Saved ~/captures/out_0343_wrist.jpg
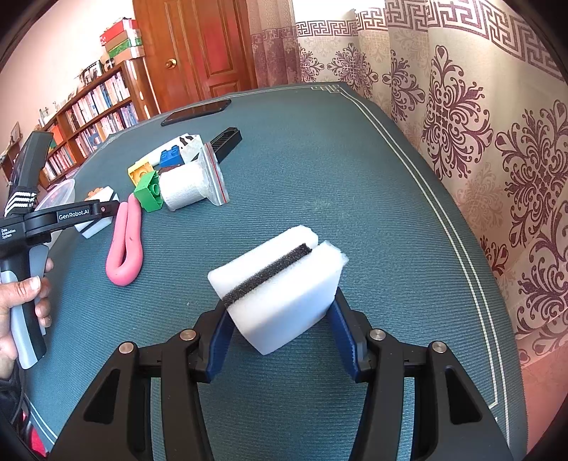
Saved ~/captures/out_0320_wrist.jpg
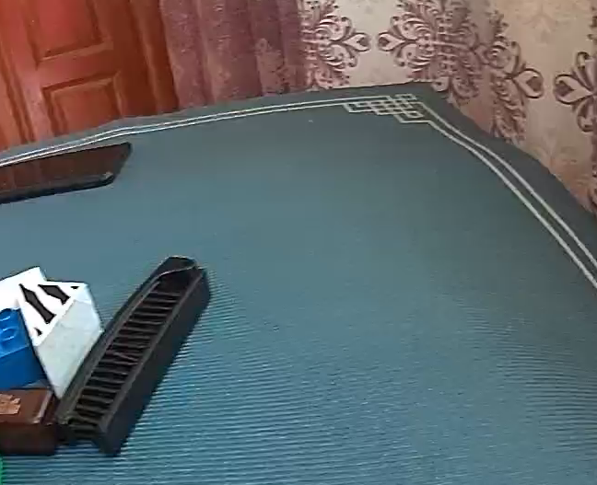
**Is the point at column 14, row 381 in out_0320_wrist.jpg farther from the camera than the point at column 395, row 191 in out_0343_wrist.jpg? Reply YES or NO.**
YES

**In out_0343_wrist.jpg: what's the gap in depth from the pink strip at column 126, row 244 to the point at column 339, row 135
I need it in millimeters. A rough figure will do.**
92

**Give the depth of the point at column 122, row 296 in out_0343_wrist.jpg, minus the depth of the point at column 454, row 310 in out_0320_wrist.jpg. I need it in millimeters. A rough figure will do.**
-97

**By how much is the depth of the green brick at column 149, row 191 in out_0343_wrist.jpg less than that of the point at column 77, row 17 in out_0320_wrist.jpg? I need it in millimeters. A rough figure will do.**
1032

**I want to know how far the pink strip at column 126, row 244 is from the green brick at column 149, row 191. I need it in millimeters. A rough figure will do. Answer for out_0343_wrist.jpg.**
59

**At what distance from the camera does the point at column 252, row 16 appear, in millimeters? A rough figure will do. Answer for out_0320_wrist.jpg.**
775

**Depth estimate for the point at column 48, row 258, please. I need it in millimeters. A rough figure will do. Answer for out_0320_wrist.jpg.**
313

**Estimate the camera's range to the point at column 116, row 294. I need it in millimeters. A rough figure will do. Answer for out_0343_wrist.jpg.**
146

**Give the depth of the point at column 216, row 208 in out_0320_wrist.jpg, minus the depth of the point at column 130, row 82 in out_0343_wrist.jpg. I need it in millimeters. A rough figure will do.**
-478

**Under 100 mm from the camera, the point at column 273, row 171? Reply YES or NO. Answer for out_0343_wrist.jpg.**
NO

